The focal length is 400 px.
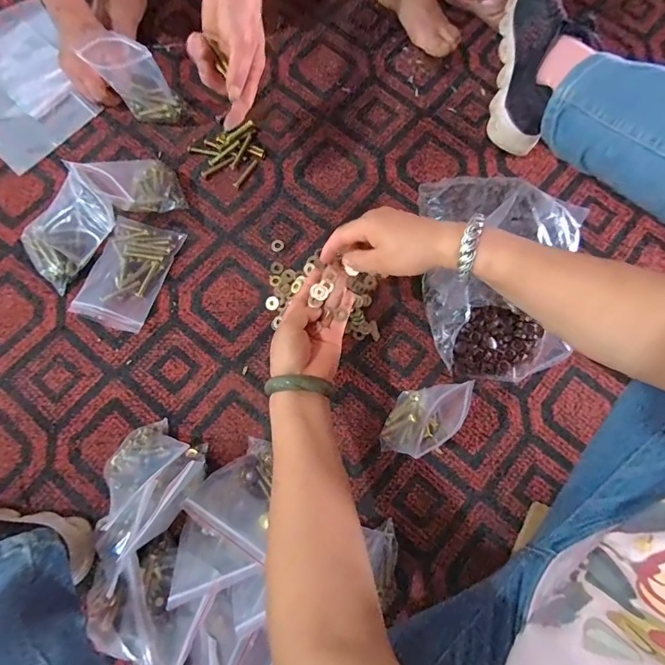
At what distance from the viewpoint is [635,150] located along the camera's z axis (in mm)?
426

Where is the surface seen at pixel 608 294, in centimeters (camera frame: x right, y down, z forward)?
(21.4, -3.0, 31.3)

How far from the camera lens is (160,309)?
536mm

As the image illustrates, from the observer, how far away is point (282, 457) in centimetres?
34.7

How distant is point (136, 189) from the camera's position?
0.548 metres

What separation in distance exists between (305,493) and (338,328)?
18.2 centimetres

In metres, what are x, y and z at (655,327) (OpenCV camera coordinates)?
(0.236, -0.004, 0.296)

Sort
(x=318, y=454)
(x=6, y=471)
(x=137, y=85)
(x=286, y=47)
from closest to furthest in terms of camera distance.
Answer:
(x=318, y=454) → (x=6, y=471) → (x=137, y=85) → (x=286, y=47)

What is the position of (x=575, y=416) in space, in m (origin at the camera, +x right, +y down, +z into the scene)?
(0.314, 0.108, 0.522)

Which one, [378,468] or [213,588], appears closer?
[213,588]

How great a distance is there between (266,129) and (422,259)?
37.1cm

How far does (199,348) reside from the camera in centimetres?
52.7

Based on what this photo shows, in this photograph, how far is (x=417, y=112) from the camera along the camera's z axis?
2.000 feet

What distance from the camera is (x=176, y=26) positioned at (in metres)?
0.616

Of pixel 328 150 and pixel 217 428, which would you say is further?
pixel 328 150

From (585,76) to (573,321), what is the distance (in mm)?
348

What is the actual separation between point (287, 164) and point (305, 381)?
1.149ft

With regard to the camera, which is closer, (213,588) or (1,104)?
(213,588)

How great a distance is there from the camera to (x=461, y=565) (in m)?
0.477

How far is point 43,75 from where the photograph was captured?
0.604m

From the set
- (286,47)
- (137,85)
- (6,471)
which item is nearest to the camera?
(6,471)

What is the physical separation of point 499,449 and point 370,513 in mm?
181

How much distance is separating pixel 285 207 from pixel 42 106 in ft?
1.285
